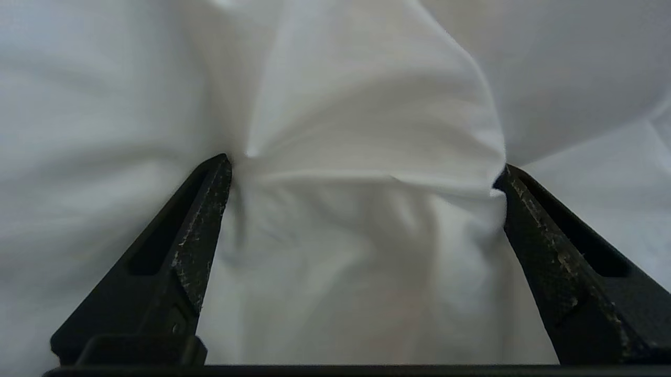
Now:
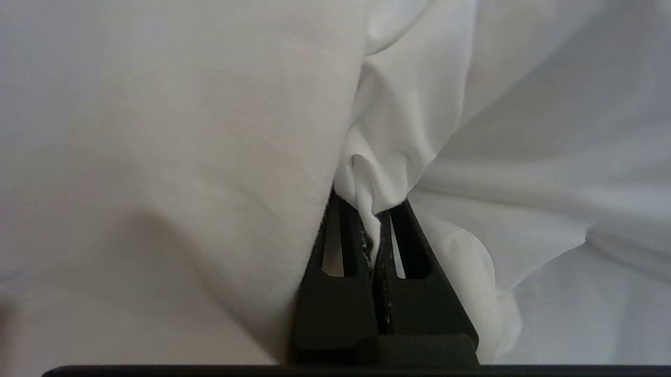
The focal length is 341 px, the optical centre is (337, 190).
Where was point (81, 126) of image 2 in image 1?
out of view
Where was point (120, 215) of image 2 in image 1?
out of view
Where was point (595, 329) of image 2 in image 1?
out of view
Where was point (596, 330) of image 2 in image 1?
out of view
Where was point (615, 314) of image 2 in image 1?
out of view
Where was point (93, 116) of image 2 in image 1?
out of view
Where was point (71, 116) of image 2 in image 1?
out of view
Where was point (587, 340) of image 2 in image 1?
out of view
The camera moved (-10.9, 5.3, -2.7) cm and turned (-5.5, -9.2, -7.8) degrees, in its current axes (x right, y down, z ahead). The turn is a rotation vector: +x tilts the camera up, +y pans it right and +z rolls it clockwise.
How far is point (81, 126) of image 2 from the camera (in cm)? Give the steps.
Match in image 1: out of view, so can't triangulate
Depth ≈ 13.0 cm
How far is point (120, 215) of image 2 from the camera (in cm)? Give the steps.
Match in image 1: out of view, so can't triangulate
Depth ≈ 13.8 cm
